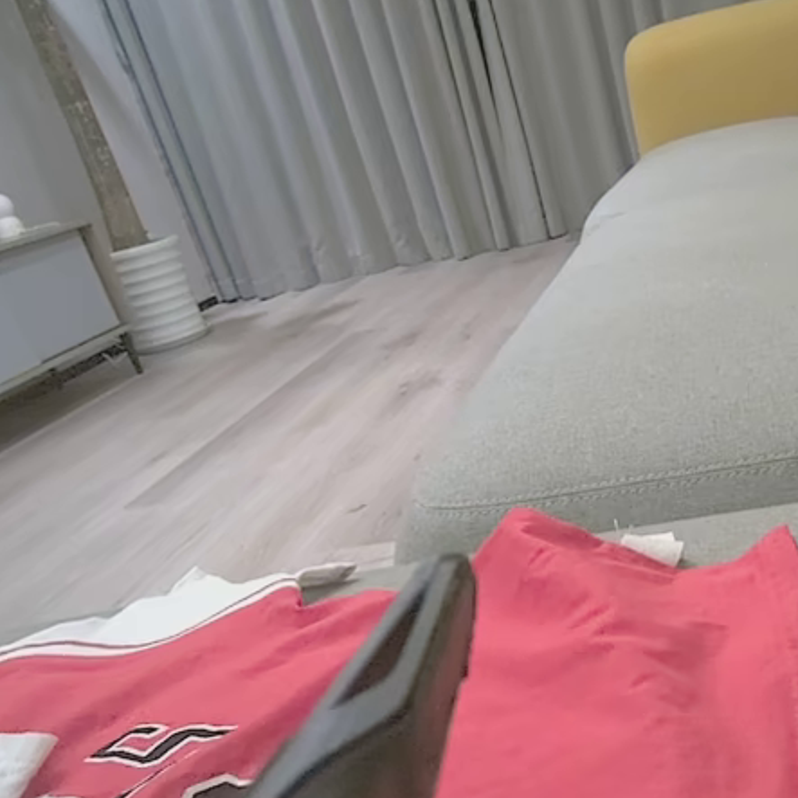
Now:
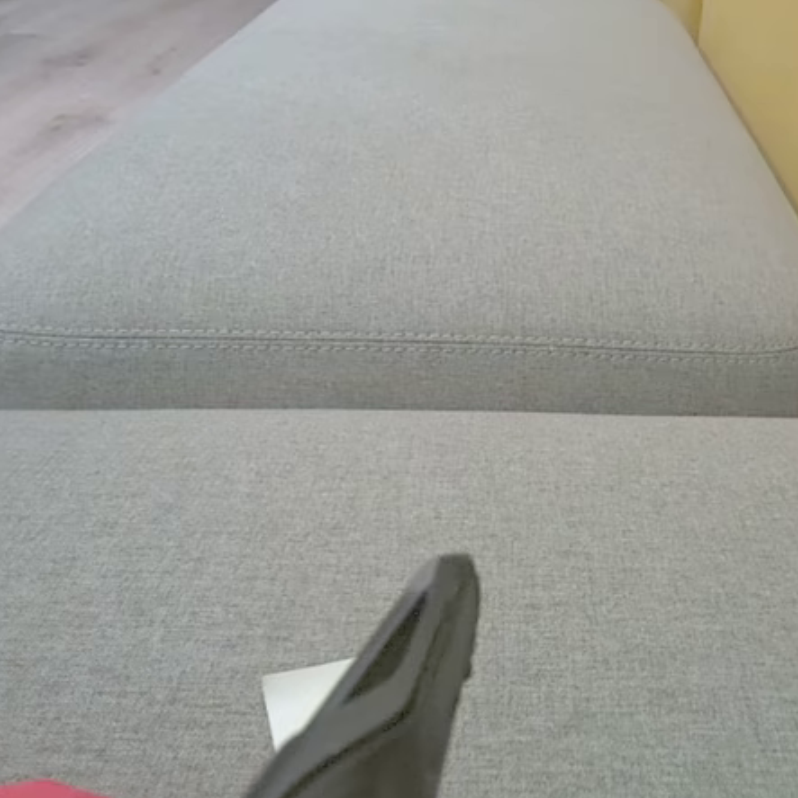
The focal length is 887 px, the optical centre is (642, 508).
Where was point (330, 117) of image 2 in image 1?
[659, 313]
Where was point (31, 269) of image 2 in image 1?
[472, 460]
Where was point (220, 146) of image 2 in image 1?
[583, 350]
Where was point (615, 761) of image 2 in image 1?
out of view
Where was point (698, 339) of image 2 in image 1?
out of view
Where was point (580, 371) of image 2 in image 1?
out of view
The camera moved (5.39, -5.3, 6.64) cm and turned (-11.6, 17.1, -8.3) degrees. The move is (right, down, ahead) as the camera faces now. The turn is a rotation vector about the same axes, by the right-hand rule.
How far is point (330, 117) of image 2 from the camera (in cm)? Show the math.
In image 1: (659, 313)
Lens distortion: small
Without the rotation = (659, 313) rotated by (11.6, -17.1, 8.3) degrees = (425, 86)
Shift in x = 425 − 330 = 95 px
Pixels from centre = 425 − 642 = -217 px
Depth = (focal length × move right − pixels from centre × move ahead) / shift = (887 × 5.39 − (-217) × 6.64) / 95 = (4780.93 − (-1440.88)) / 95 = 6221.81 / 95 = 65.5 cm
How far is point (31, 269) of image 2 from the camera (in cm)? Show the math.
In image 1: (472, 460)
Lens distortion: too large to triangulate
Estimated depth ≈ 48.6 cm
